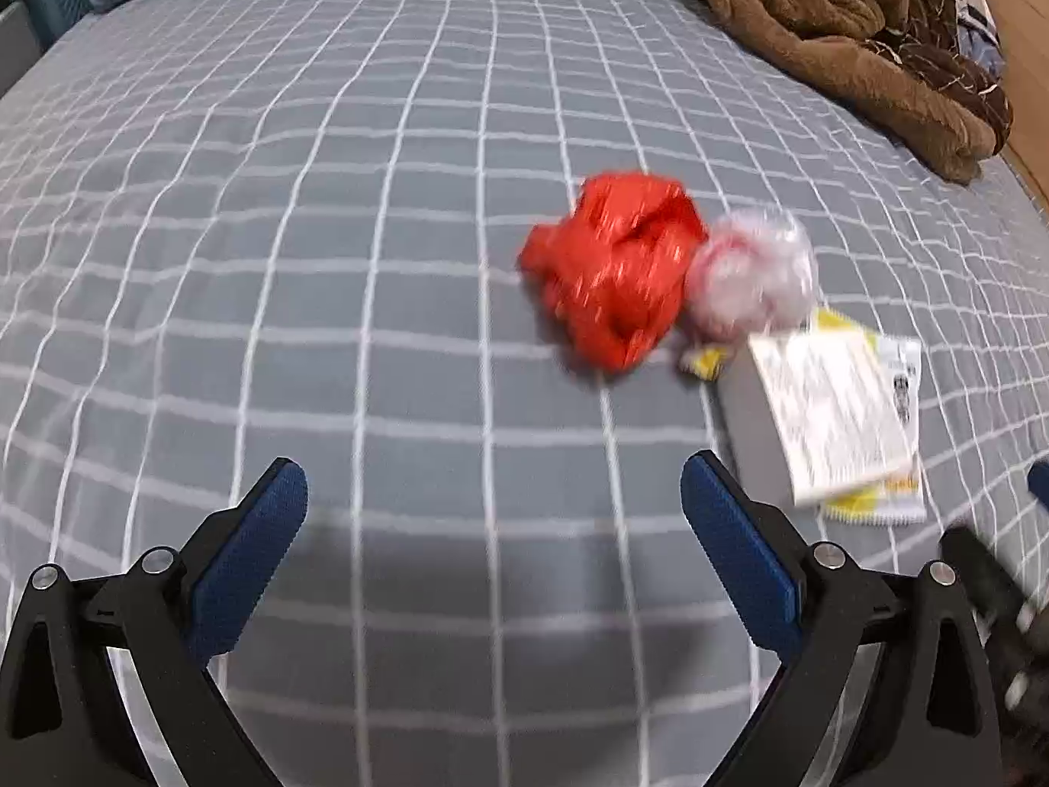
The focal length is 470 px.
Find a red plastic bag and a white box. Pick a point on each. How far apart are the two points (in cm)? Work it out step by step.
Red plastic bag: pixel (612, 262), depth ≈ 16.5 cm
White box: pixel (808, 404), depth ≈ 14.9 cm
Difference in the image plane ≈ 9.3 cm
Depth difference = 16.5 - 14.9 = 1.6 cm
Straight-line distance = √(difference in the image plane² + depth difference²) = √(9.3² + 1.6²) = 9.4 cm
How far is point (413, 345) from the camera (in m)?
0.190
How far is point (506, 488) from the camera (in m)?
0.167
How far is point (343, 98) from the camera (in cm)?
28.4
